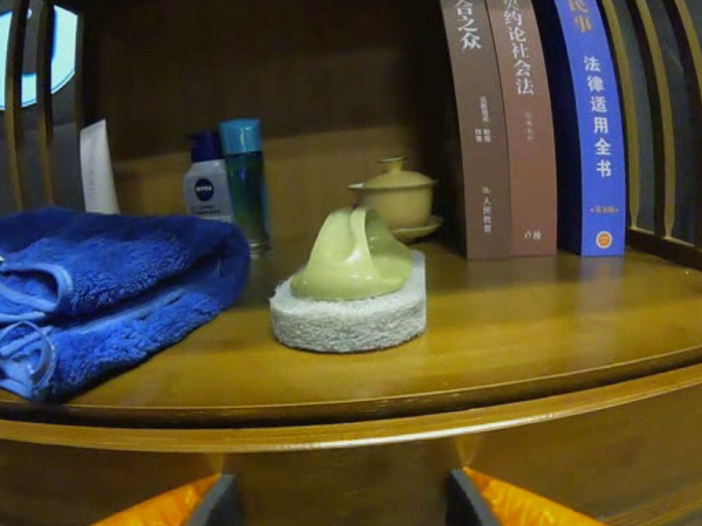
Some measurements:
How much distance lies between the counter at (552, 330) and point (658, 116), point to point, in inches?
Roughly 9 in.
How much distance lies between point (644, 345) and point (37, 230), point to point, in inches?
Roughly 14 in.
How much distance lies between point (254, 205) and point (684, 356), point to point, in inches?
Roughly 14 in.
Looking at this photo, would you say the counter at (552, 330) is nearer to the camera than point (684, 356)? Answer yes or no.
no
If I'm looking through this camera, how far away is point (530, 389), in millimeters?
144 mm from the camera.
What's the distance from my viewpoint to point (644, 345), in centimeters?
Roughly 16 cm.
